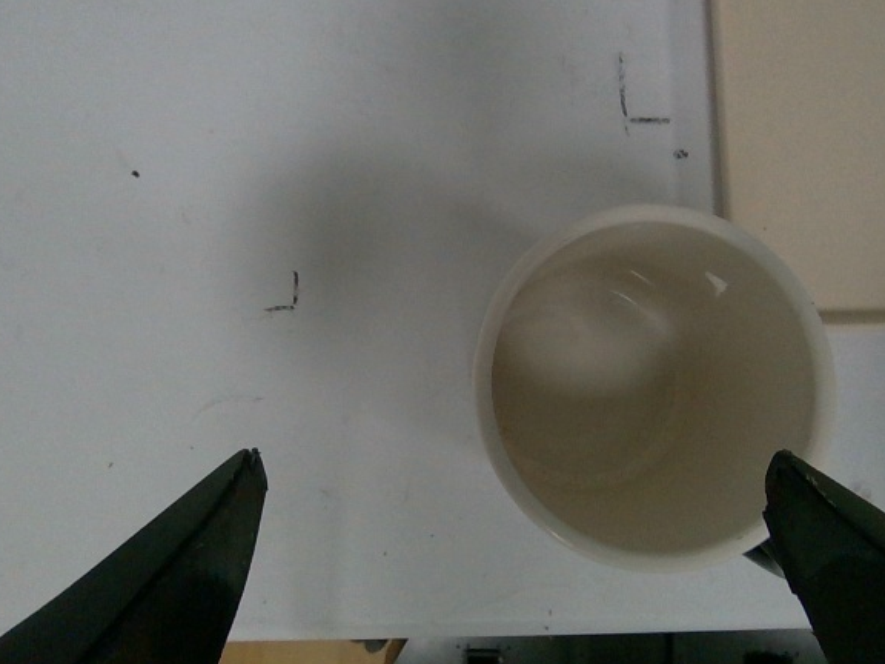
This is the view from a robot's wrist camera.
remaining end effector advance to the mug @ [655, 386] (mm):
116
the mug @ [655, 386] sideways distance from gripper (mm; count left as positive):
-72
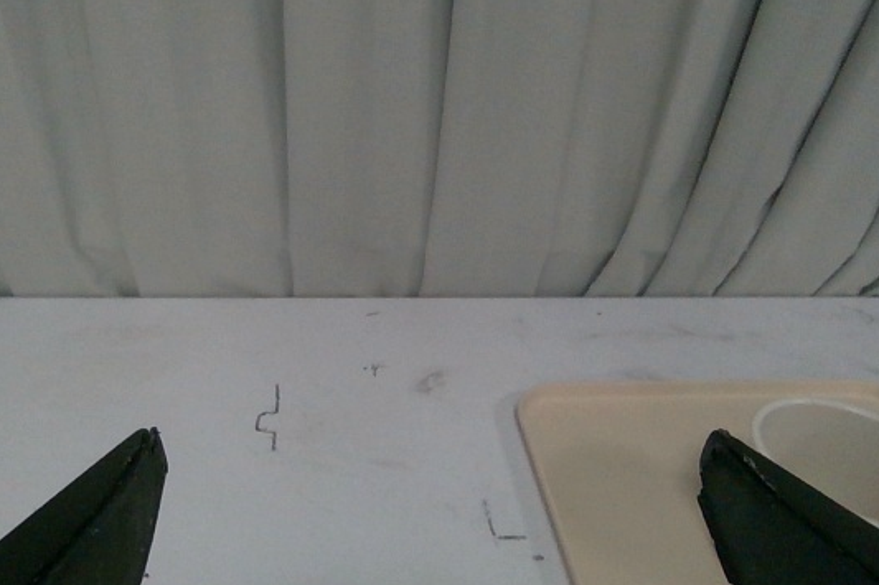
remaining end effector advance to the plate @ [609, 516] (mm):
206
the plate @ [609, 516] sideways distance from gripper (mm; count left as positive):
-147
